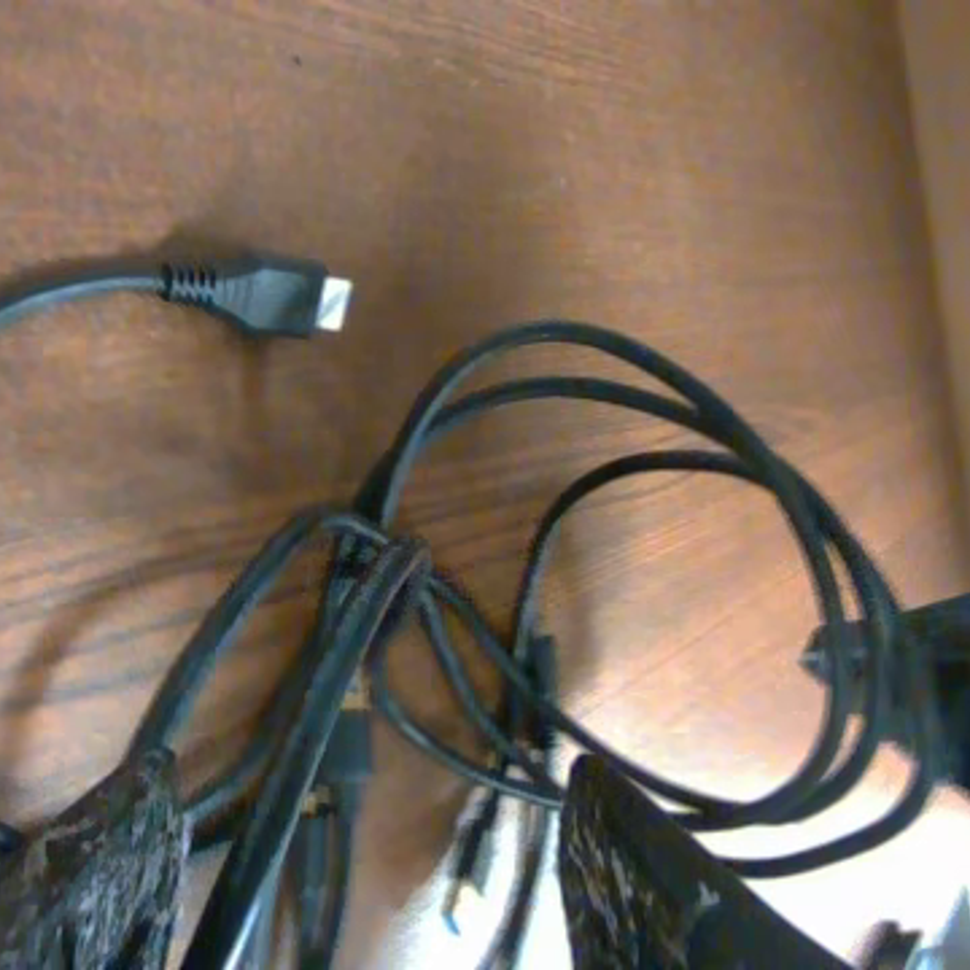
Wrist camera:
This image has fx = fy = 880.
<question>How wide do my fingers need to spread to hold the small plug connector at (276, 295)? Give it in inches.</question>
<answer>0.8 inches</answer>
